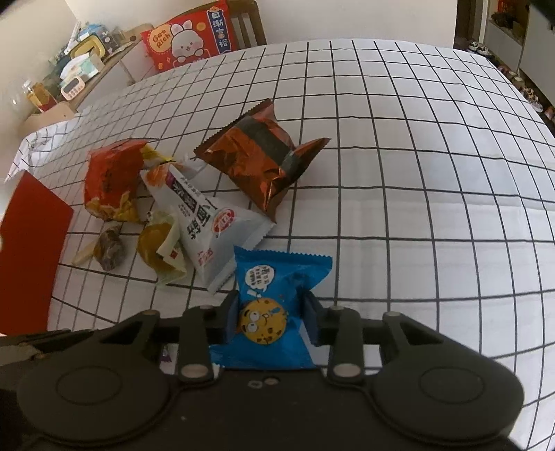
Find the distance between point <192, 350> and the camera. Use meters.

around 0.064 m

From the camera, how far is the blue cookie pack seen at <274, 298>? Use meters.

around 0.129 m

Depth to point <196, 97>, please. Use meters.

around 0.338 m

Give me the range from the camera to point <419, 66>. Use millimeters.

around 270 mm

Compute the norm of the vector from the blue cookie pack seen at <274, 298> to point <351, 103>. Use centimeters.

around 23.9 cm

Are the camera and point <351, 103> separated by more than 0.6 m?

no

